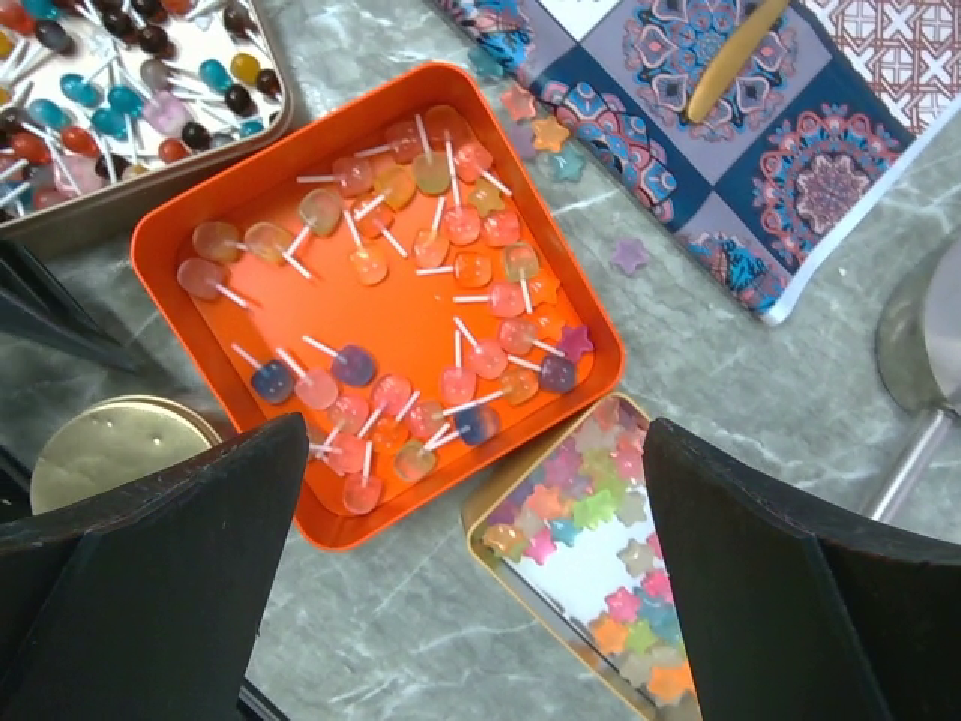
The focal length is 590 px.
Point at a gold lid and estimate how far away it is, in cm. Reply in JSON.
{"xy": [128, 436], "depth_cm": 26.1}
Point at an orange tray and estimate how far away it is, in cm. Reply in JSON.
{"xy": [398, 319], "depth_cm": 33.6}
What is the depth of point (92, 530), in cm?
7.6
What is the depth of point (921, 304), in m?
0.344
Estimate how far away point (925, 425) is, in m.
0.344
